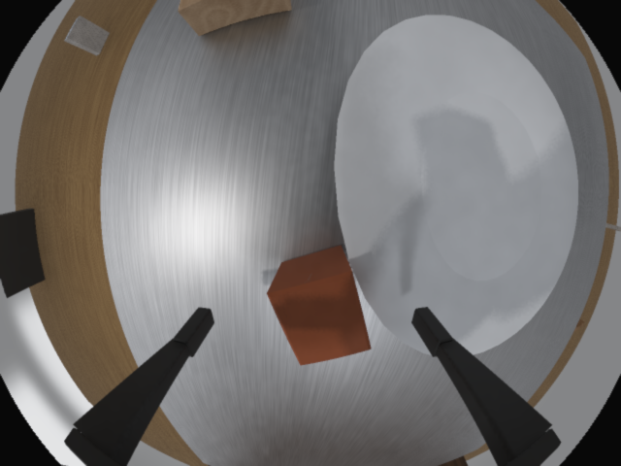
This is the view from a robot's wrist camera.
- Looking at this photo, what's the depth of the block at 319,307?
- Approximately 65 millimetres.
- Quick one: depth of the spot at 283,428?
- Approximately 130 millimetres.
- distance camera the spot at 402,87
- Approximately 68 millimetres.
